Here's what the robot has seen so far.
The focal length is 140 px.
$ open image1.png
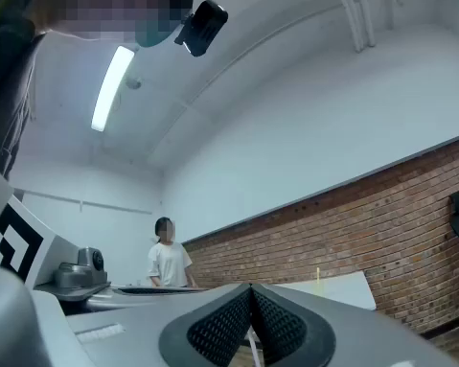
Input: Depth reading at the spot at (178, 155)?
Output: 2.74m.
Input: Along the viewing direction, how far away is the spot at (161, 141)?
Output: 2.45m.
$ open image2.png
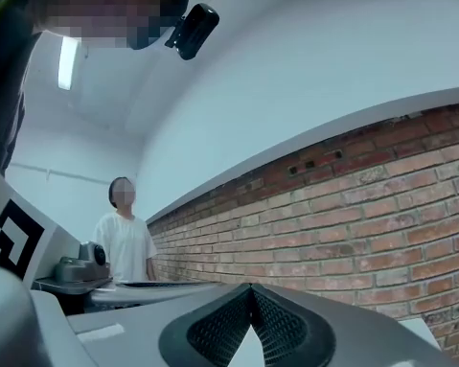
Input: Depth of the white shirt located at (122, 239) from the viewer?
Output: 0.77m.
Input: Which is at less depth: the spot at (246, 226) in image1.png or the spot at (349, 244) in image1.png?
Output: The spot at (349, 244) in image1.png.
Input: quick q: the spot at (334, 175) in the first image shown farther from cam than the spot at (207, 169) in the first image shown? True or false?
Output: False.
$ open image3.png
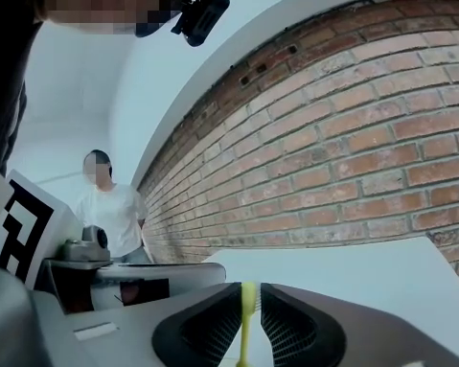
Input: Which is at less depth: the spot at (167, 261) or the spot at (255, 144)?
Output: The spot at (255, 144).
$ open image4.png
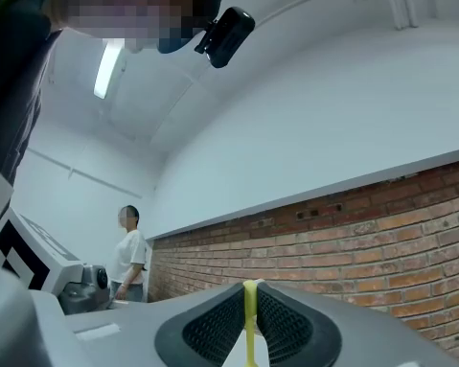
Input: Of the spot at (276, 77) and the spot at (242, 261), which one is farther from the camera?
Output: The spot at (276, 77).
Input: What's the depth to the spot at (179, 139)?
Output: 2.51m.
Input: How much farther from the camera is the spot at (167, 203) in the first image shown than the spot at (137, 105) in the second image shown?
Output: 0.64m.
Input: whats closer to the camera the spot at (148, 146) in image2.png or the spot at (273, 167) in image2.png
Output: The spot at (273, 167) in image2.png.
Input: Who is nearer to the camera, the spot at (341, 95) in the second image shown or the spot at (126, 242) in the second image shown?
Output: The spot at (341, 95) in the second image shown.
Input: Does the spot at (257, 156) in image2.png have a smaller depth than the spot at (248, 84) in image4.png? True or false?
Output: True.
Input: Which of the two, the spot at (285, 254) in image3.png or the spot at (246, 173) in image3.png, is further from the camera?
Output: The spot at (246, 173) in image3.png.
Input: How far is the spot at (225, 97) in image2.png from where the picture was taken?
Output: 0.84m.
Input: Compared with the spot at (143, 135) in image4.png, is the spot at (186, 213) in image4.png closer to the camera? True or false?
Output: True.
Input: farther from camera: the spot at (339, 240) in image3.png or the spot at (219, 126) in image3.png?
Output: The spot at (219, 126) in image3.png.
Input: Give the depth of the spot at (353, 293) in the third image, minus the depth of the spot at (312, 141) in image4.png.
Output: -0.46m.
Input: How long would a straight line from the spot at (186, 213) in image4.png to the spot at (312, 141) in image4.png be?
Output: 1.07m.
